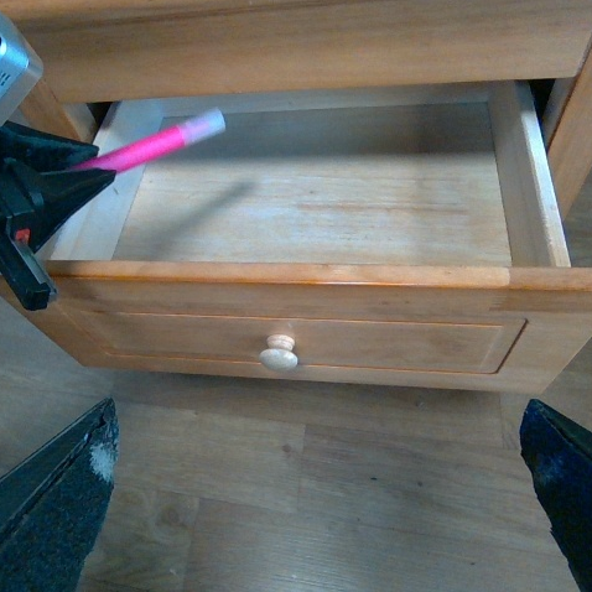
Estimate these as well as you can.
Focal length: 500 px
How far forward must the end effector still travel before its fingertips draw level with the marker seen at [151, 146] in cm?
23.9cm
Estimate the distance from the fingertips to the drawer seen at [306, 330]. (Unit: cm)
21.0cm
Could you tell me how far to the left or right the marker seen at [151, 146] is from the fingers in cm?
8.3cm left
